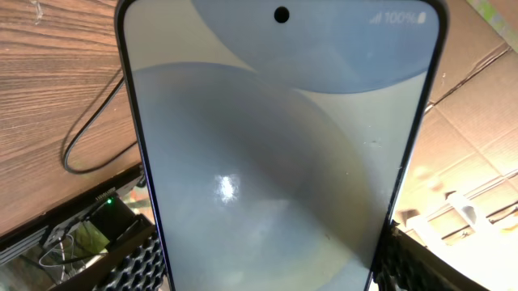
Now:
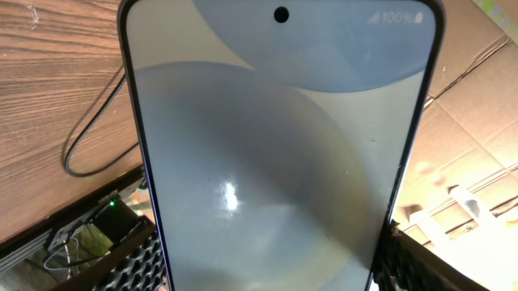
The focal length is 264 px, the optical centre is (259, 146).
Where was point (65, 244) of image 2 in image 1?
[60, 241]
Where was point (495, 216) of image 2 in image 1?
[492, 222]
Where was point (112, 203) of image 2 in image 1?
[109, 200]
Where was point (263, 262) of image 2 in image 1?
[264, 264]
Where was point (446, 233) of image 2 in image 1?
[442, 238]
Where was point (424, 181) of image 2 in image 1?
[422, 186]
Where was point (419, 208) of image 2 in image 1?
[416, 213]
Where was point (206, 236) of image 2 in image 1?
[208, 237]
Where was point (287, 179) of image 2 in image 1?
[292, 181]
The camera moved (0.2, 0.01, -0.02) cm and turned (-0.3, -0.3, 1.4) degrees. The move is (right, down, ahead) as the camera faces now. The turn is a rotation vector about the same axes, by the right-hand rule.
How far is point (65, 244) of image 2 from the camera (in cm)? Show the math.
Same point in image 1: (60, 241)
Lens distortion: small
Without the rotation = (60, 241) rotated by (0.3, 0.3, -1.4) degrees = (65, 244)
Parallax in x = 65 - 65 = 0 px, too small to triangulate
Depth: about 44.3 cm
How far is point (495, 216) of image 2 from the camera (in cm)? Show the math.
Same point in image 1: (492, 222)
Lens distortion: small
Without the rotation = (492, 222) rotated by (0.3, 0.3, -1.4) degrees = (496, 215)
Parallax in x = 496 - 495 = 1 px, too small to triangulate
Depth: about 82.5 cm
